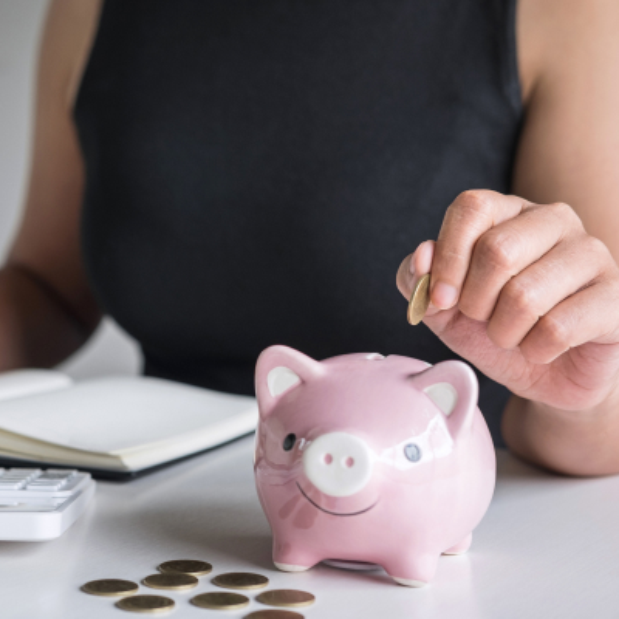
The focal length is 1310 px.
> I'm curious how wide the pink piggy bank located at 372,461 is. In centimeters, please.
8.7
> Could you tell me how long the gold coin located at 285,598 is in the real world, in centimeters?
2.0
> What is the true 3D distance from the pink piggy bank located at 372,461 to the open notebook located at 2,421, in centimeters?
22.9
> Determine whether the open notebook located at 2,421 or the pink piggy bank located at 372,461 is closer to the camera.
pink piggy bank
